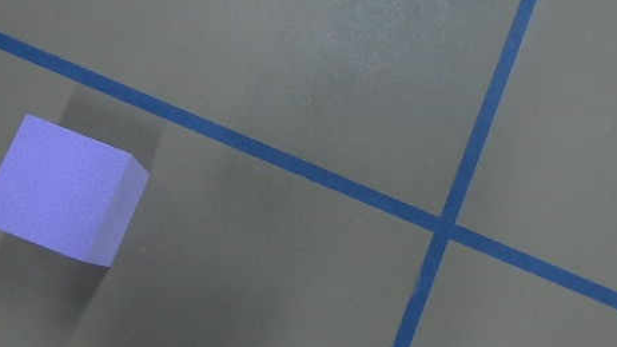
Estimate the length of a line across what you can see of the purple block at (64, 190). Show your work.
Physical span ~ 6.0 cm
Edges: (43, 246), (85, 137)
Span in pixels = sqrt((85 - 43)**2 + (246 - 137)**2) = 117 px
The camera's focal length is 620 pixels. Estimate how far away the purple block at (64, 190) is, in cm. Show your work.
Distance from the camera = focal length * physical span / span in pixels = 620 * 6.0 / 117 = 31.8 cm
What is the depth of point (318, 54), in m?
0.41
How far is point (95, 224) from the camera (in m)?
0.32
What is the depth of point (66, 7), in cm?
40.4
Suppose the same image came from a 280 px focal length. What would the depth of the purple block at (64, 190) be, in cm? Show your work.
Distance from the camera = focal length * physical span / span in pixels = 280 * 6.0 / 117 = 14.4 cm
